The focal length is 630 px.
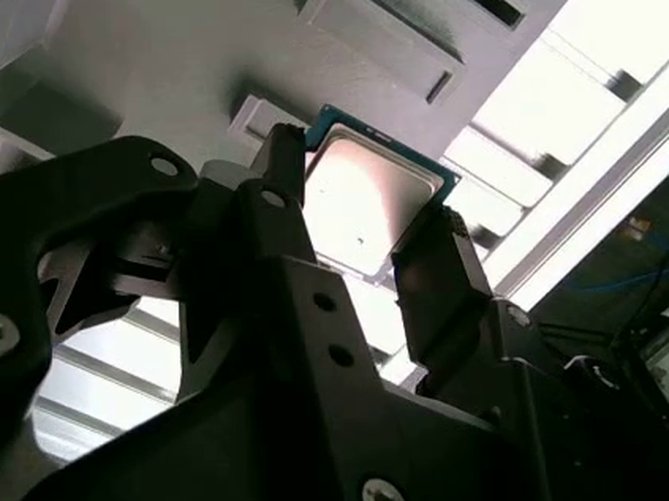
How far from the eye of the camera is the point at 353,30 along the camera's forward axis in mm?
205

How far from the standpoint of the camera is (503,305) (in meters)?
0.125

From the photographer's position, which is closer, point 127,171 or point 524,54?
point 127,171

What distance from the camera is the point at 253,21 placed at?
21.1 centimetres

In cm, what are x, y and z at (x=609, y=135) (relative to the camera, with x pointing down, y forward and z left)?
(-4.5, 24.6, -10.7)

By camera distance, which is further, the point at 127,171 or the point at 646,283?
the point at 646,283

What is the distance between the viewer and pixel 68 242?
8.8 cm

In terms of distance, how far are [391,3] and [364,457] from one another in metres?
0.177

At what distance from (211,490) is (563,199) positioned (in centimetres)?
22.9

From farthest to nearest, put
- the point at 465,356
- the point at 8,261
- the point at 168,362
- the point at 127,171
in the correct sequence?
1. the point at 168,362
2. the point at 465,356
3. the point at 127,171
4. the point at 8,261

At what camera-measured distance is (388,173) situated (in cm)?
14.5

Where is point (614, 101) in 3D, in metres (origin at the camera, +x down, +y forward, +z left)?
(-0.056, 0.238, -0.106)

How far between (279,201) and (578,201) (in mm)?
186

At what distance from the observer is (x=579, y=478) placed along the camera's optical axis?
8.1 cm

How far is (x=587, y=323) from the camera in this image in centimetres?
142.1

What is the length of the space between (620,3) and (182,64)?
0.155m

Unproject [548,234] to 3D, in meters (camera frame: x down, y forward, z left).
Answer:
(-0.007, 0.271, -0.092)

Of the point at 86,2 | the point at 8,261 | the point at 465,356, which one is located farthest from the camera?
the point at 86,2

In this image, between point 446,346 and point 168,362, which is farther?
point 168,362

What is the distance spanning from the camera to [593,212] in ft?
0.868

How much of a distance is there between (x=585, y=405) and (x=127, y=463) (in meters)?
0.078

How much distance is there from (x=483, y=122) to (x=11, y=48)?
0.165 metres

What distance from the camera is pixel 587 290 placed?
4.521ft
